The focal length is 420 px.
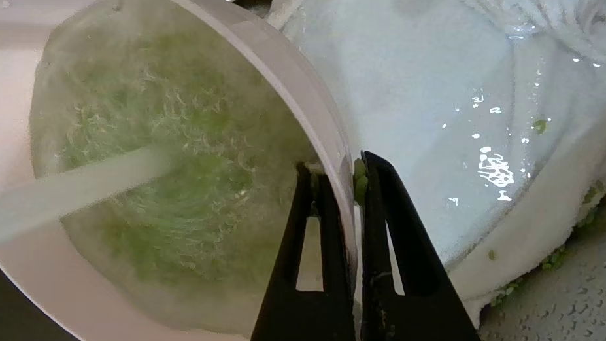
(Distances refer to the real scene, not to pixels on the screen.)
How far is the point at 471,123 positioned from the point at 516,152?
42 mm

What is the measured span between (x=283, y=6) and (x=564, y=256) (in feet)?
0.919

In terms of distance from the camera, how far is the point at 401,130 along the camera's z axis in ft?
1.095

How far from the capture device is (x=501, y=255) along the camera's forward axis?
0.339 metres

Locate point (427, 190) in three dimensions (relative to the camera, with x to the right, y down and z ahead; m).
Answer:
(0.103, 0.016, 0.346)

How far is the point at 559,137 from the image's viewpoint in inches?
12.19

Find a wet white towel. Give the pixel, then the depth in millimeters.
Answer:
(423, 76), 319 millimeters

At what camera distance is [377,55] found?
0.317 m

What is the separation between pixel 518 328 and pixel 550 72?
0.622 ft

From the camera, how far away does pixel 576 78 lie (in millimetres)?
303

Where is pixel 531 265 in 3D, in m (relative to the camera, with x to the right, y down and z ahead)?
(0.180, 0.075, 0.325)

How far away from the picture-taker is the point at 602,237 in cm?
28.5

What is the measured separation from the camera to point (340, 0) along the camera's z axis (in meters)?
0.307

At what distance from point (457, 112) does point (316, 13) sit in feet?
0.431

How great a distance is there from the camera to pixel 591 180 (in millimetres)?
306
